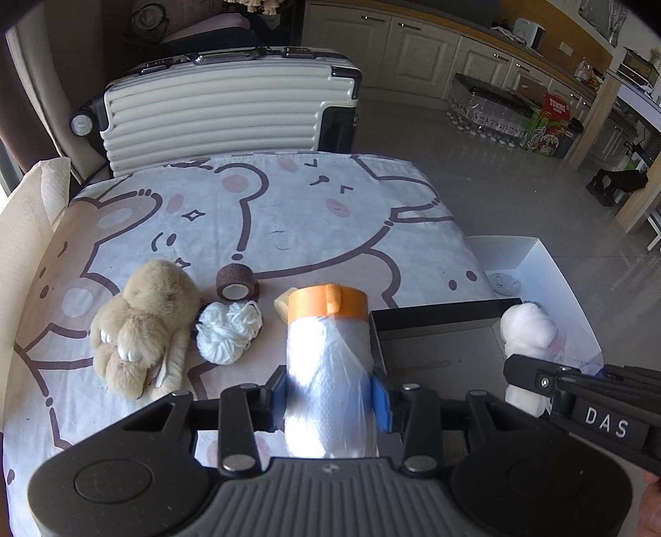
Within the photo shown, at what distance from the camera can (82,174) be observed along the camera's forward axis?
1.434 ft

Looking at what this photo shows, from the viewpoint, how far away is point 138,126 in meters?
0.40

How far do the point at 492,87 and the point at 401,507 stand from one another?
1.70m

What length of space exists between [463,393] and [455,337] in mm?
73

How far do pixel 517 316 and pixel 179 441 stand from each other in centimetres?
18.2

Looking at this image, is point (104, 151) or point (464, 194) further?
point (464, 194)

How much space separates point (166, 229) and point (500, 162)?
1.29m

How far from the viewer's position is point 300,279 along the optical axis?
382mm

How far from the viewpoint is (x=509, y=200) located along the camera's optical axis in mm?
909

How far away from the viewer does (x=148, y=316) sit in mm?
261

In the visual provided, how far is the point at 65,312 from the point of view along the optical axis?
0.31 m

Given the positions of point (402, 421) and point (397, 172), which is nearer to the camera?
point (402, 421)

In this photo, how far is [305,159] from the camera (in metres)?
0.52

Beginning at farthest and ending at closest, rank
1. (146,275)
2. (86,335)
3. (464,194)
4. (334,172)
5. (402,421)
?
(464,194) > (334,172) > (86,335) > (146,275) > (402,421)

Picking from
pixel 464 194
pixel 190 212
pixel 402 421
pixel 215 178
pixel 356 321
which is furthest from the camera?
pixel 464 194

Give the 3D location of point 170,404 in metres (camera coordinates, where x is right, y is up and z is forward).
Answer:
(-0.050, -0.032, 0.084)

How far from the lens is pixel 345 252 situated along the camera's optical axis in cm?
41.7

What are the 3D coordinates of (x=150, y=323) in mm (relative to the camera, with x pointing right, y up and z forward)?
(-170, -21, 259)

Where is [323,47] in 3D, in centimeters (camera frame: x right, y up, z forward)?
(-2.7, 107.1, 96.9)

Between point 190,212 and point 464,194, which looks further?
point 464,194

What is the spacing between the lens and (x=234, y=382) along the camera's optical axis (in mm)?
302

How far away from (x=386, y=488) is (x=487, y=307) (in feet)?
1.07

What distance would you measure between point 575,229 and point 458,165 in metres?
0.55
